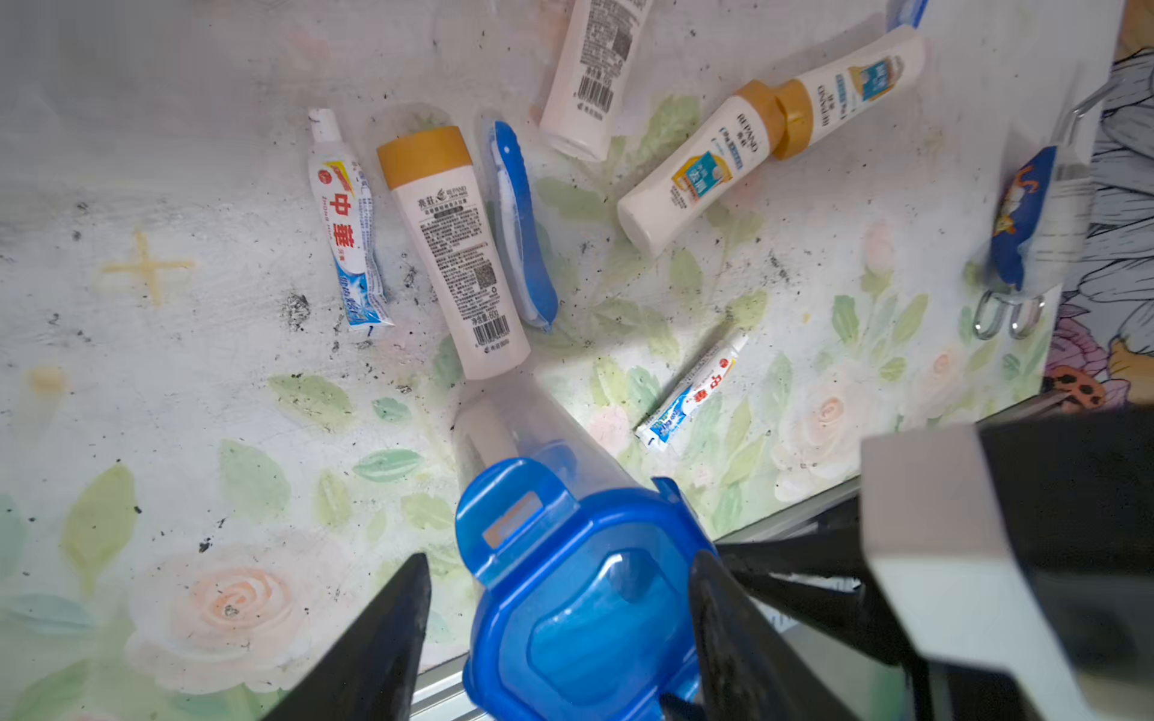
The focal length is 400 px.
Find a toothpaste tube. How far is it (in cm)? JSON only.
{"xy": [344, 218], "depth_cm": 19.2}
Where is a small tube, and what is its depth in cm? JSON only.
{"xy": [689, 393], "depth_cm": 28.8}
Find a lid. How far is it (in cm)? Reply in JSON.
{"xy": [580, 593], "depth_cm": 12.2}
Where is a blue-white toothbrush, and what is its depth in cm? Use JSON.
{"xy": [521, 224], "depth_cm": 22.0}
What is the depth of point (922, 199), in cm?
34.6
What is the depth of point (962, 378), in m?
0.427
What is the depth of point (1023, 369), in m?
0.466
